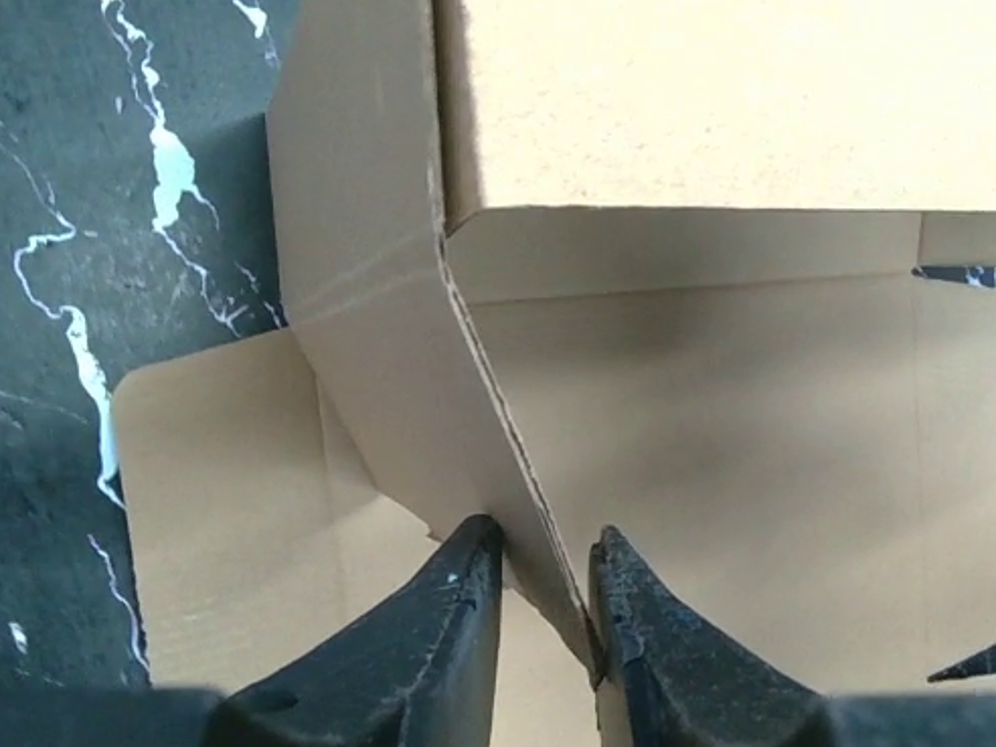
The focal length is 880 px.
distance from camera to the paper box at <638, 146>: 10 centimetres
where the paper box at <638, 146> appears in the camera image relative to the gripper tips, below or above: Above
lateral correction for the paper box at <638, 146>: Right
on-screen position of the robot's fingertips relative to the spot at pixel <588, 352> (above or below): Below
